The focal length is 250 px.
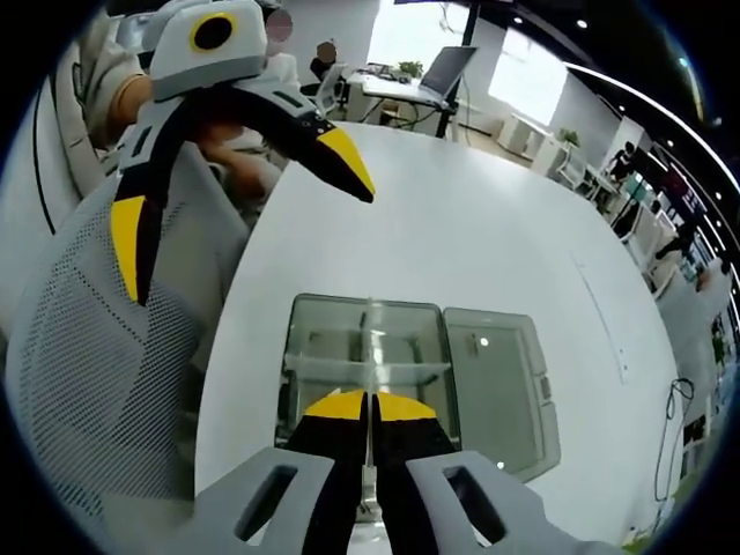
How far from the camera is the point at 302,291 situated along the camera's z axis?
240 mm

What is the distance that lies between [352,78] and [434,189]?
2280 millimetres

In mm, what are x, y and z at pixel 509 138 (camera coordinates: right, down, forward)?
(2514, -2628, 3340)

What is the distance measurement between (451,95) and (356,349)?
35.44 inches

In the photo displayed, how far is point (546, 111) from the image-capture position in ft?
10.08

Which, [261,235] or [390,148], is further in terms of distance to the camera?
[390,148]

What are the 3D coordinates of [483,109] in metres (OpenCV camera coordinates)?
(2.188, -3.362, 3.472)

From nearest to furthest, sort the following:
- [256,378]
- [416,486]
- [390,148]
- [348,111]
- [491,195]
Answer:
[416,486] < [256,378] < [491,195] < [390,148] < [348,111]

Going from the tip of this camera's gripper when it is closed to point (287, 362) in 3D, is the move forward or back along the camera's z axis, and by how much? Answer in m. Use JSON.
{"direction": "forward", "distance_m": 0.020}

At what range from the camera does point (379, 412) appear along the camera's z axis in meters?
0.09

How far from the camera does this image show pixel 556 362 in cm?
22.9

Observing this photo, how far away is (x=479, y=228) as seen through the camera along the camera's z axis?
0.36 meters

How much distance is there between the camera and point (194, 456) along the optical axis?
124 mm

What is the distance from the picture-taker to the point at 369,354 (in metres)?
0.20

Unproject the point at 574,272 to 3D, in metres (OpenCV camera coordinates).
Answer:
(0.394, -0.021, 0.353)

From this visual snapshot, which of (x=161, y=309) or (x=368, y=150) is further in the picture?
(x=368, y=150)

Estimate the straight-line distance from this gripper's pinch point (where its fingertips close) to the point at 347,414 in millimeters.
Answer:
47

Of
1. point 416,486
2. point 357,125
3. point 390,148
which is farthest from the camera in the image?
point 357,125

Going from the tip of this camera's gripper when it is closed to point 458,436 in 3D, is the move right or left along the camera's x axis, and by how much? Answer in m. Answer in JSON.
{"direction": "right", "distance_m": 0.057}

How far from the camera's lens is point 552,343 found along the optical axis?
246 millimetres

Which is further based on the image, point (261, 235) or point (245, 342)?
point (261, 235)

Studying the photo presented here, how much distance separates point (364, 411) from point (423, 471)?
0.04 metres

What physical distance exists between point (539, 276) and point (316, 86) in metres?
2.58

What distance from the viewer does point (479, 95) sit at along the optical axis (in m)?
3.28

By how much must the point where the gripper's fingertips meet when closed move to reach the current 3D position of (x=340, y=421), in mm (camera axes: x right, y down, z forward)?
(-15, -12, -48)

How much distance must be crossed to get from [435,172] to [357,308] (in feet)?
1.29

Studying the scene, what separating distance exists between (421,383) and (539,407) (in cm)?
12.2
